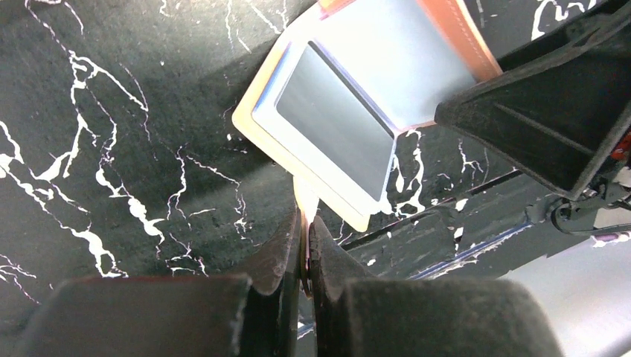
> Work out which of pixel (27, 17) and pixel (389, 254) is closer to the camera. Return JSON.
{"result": "pixel (27, 17)"}
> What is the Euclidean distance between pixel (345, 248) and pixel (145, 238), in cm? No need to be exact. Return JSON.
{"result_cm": 15}
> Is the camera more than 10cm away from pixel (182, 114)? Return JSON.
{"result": true}
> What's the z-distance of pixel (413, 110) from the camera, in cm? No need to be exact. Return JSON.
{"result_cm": 19}
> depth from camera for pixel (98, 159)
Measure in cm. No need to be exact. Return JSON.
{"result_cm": 18}
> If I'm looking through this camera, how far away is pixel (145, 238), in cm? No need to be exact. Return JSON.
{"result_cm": 20}
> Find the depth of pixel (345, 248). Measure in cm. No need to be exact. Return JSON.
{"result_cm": 26}
